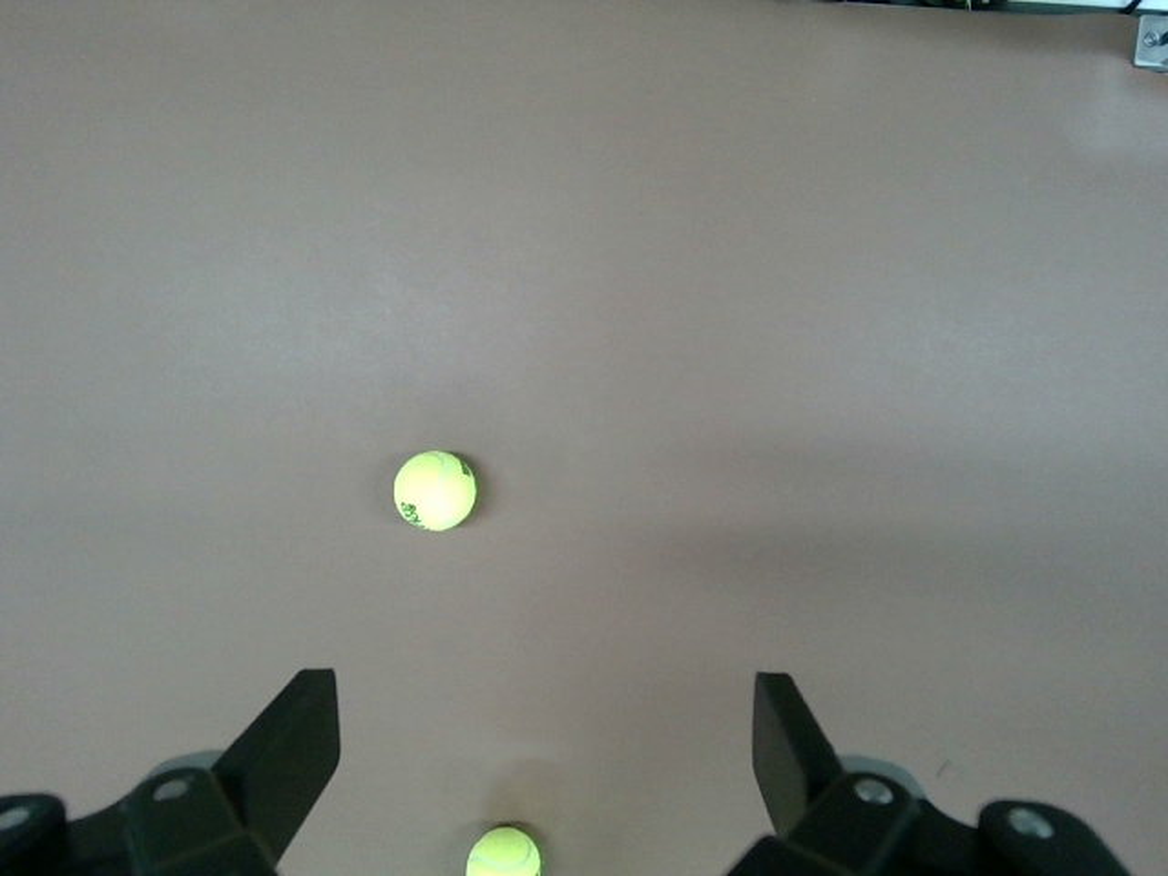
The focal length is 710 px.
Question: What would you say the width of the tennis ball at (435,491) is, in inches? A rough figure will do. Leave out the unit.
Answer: 3

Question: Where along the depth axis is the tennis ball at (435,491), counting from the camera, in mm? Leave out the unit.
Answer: 587

